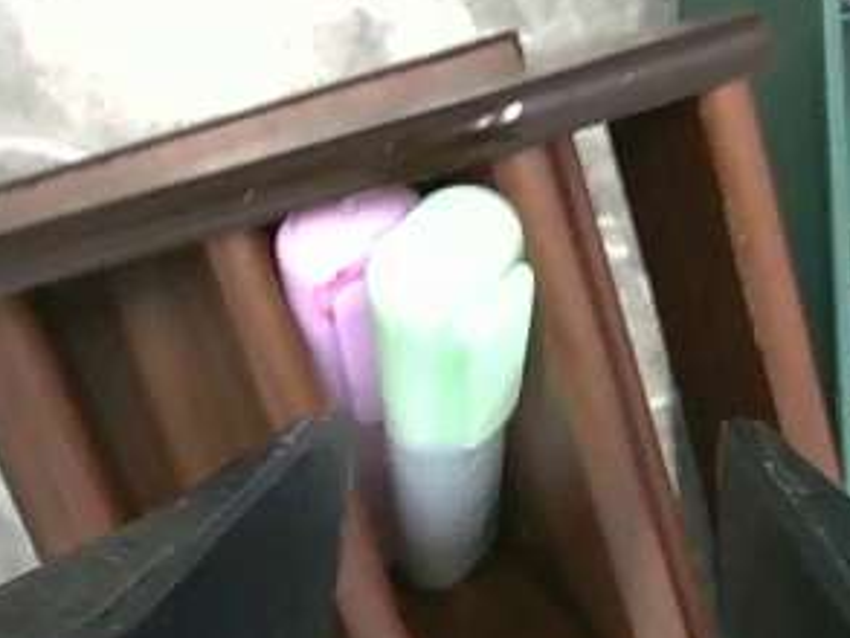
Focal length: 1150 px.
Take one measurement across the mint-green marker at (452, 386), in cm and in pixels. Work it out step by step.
Actual size: about 2.0 cm
Opposite edges: (384, 394), (519, 379)
Apparent size = sqrt((519 - 384)^2 + (394 - 379)^2) = 136 px
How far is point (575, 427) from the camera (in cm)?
17.5
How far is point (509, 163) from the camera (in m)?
0.162
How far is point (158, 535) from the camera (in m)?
0.102
